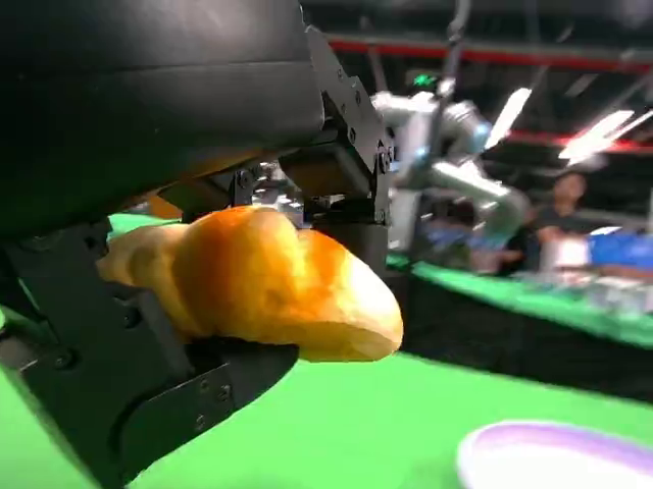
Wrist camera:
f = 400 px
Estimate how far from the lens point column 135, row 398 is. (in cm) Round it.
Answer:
8
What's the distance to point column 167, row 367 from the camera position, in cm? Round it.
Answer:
9
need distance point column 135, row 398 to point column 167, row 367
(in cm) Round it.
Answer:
1
